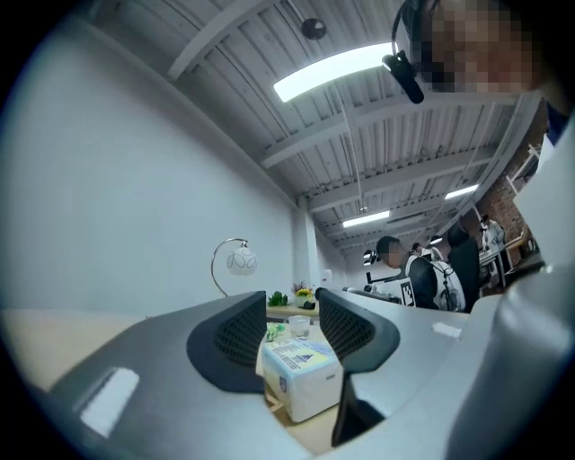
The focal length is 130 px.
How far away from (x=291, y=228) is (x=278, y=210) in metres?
0.50

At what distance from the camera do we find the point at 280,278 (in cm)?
200.5

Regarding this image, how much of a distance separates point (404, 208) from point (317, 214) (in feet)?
9.21

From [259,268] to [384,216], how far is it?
3252mm

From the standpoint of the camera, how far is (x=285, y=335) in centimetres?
41.6

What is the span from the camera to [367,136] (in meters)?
1.81

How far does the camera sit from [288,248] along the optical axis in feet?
8.01

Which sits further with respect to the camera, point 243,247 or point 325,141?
point 325,141

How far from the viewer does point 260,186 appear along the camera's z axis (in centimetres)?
210.4

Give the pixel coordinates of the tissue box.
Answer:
[301, 373]

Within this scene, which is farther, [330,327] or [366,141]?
[366,141]

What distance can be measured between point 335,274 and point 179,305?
409.2cm

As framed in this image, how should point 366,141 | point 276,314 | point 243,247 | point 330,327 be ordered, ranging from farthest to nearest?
point 366,141, point 276,314, point 243,247, point 330,327

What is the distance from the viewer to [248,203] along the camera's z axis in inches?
70.09

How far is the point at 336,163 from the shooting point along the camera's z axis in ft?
7.90

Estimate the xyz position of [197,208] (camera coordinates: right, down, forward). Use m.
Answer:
(-0.867, -0.174, 1.129)

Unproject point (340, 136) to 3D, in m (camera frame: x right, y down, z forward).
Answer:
(0.821, -1.481, 1.881)

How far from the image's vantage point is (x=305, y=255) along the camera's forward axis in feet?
8.39
